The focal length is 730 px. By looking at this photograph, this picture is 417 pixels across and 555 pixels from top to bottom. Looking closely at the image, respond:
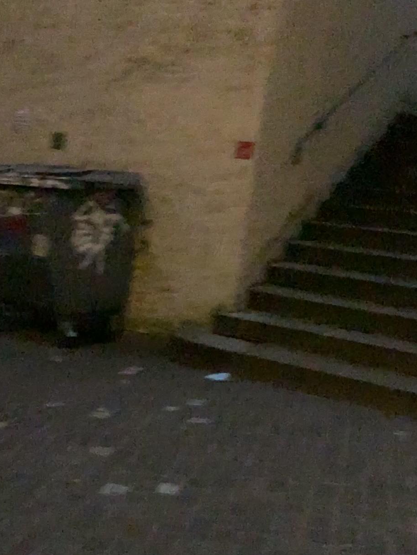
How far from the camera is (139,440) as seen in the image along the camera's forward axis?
3.67 metres

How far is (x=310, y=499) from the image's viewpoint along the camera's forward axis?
3.14 meters

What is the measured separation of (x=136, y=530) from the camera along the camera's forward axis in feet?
9.11

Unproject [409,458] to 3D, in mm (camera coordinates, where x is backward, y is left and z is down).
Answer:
(-3640, -1022, 916)

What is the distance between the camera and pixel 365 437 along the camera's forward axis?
12.8ft

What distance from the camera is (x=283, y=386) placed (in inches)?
183

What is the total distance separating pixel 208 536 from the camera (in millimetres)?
2761

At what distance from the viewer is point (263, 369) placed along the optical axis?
481 cm

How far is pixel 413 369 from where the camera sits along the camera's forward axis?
4646 mm

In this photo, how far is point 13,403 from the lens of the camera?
4.06 m

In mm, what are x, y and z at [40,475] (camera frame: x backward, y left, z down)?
(-3187, 747, 880)
